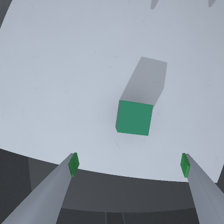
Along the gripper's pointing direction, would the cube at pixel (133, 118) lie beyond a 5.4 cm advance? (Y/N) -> Y
